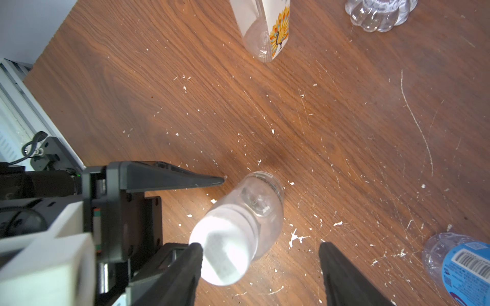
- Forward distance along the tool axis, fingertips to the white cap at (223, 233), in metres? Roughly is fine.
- 0.01 metres
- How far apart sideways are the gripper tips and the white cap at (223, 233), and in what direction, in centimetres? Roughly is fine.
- 2 centimetres left
